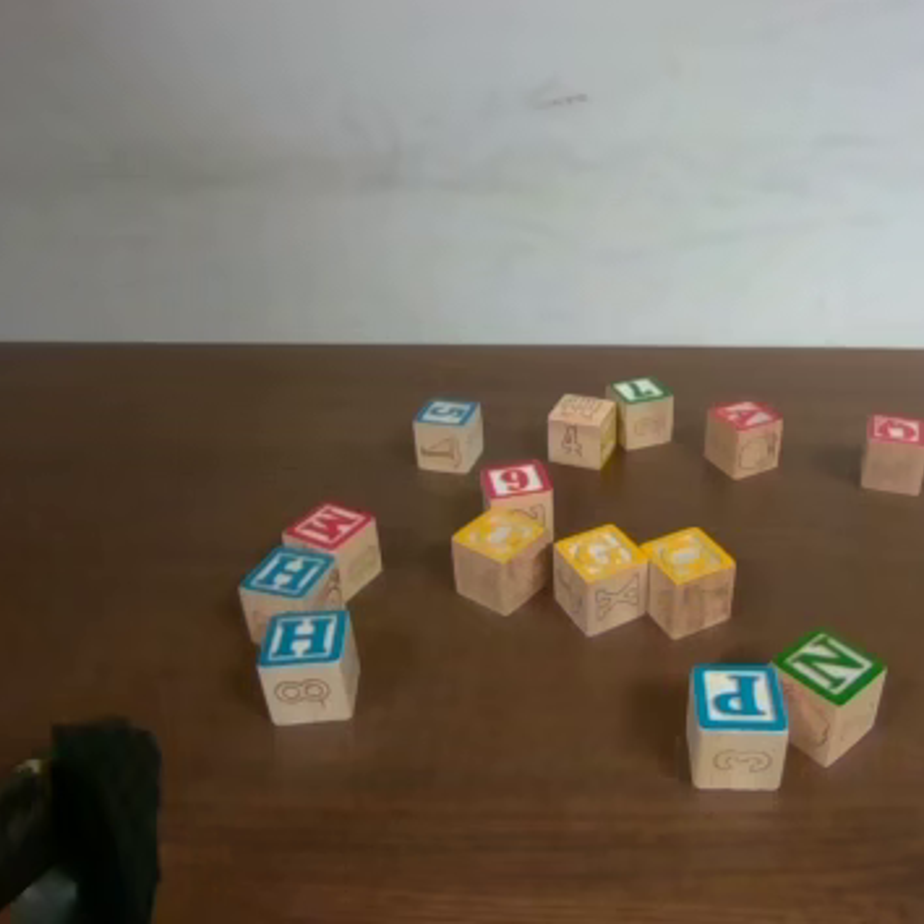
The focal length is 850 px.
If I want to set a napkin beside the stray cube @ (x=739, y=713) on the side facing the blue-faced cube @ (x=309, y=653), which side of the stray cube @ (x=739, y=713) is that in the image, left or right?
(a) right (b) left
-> (b) left
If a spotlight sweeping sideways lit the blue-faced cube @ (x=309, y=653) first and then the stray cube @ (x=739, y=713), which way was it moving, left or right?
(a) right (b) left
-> (a) right
